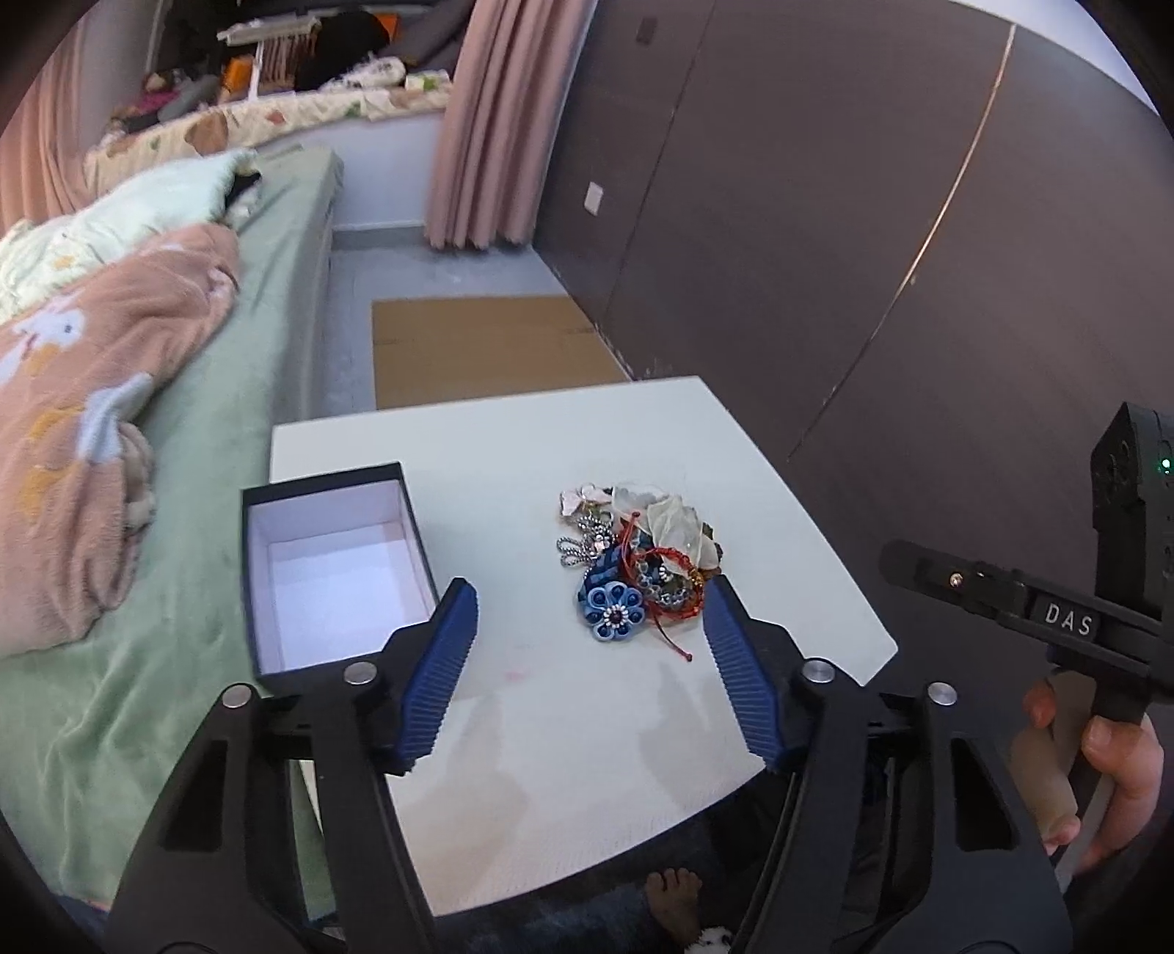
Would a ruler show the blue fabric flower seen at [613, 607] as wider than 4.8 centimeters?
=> Nope
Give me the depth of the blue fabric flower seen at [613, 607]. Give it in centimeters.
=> Approximately 27.4 centimeters
